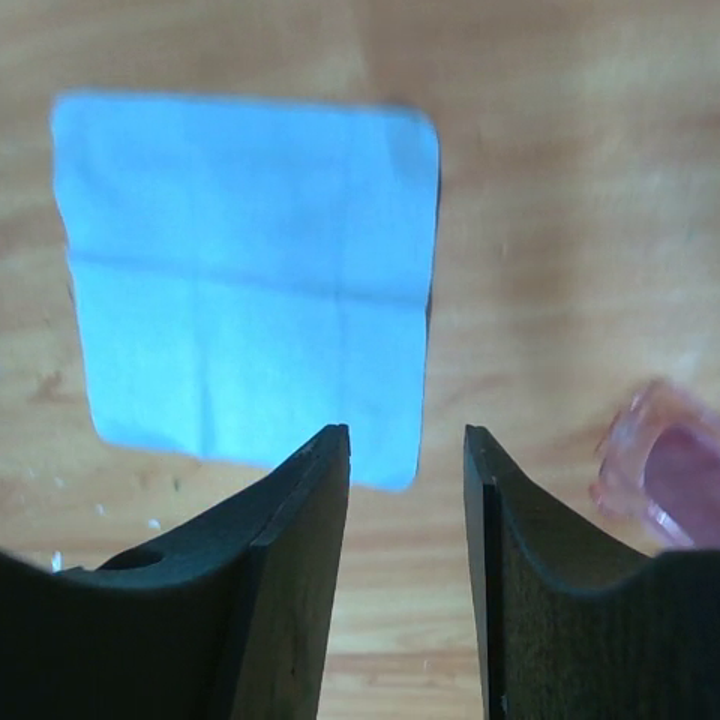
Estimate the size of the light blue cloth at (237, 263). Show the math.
True size ≈ 13.5 cm
Endpoints: (226, 460), (248, 99)
Apparent size = √((248 − 226)² + (460 − 99)²) = 362 px
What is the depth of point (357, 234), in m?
0.215
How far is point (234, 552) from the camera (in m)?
0.076
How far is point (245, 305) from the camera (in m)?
0.233
